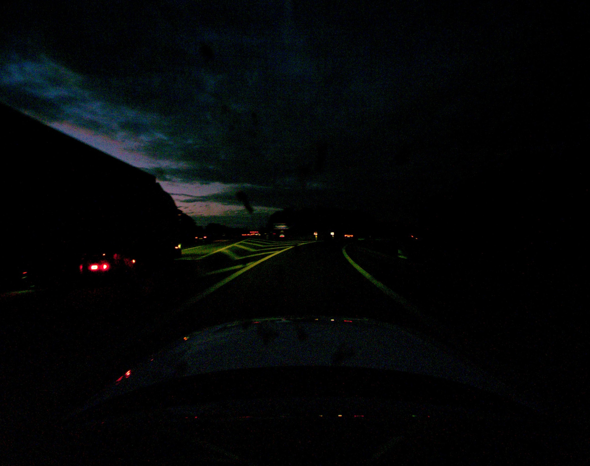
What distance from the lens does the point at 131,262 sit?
8057mm

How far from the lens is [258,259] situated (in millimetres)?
11732

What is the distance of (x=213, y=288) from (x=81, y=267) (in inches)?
138

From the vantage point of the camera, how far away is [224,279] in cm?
700

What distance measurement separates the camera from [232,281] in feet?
22.0

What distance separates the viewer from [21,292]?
5.11 metres

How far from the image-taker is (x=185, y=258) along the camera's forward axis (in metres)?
13.2

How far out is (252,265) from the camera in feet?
31.8

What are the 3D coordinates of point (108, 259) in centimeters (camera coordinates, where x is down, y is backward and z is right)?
(87, -704, -608)

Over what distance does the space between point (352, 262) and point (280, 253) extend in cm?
515

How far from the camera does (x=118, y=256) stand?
751 centimetres

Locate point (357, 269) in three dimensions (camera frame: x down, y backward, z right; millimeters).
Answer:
(1536, -9058, 2406)

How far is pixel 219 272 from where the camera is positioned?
8340 millimetres

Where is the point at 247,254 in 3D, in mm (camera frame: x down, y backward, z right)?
(1444, -13819, -3258)
